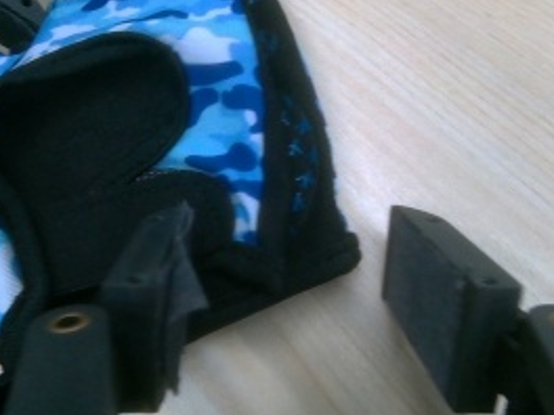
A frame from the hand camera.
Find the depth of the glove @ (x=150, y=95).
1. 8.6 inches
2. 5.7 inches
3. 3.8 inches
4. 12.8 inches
3
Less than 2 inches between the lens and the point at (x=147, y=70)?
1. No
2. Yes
1
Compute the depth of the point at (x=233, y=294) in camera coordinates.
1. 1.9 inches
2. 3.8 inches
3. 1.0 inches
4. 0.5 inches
2
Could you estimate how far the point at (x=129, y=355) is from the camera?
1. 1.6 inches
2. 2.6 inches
2
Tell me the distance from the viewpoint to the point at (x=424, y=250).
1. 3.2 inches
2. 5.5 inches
1
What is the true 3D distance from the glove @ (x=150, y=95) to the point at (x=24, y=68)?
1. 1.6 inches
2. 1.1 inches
2
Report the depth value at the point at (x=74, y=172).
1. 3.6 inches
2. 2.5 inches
1
